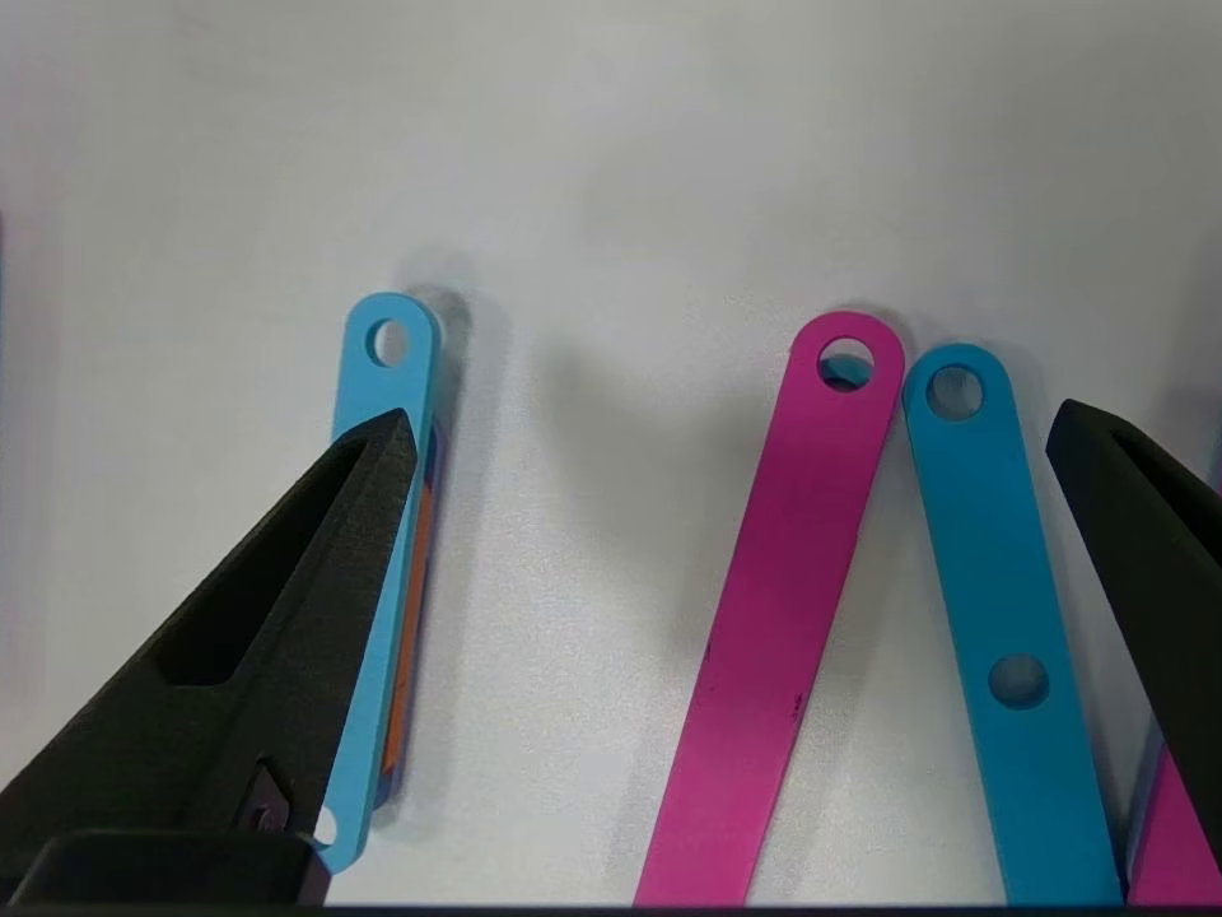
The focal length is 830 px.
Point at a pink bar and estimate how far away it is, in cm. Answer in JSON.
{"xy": [829, 424], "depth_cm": 14.1}
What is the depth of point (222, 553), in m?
0.187
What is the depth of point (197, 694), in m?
0.077
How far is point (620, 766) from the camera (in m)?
0.164
